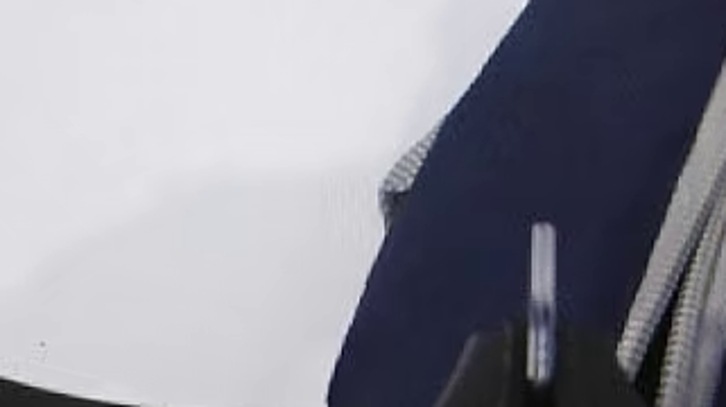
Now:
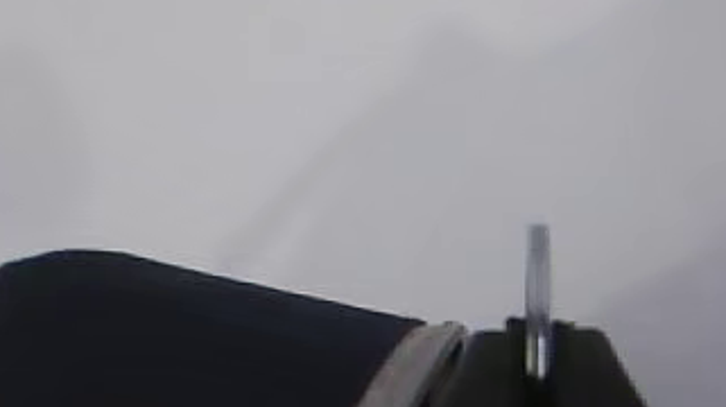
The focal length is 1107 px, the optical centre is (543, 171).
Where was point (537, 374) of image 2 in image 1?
on the gripper
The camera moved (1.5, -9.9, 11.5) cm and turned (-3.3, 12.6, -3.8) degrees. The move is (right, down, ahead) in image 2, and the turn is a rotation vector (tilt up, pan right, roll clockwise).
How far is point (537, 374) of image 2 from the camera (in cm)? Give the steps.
Match in image 1: it moves with the camera, so can't triangulate
Depth by eye ≈ 10.6 cm
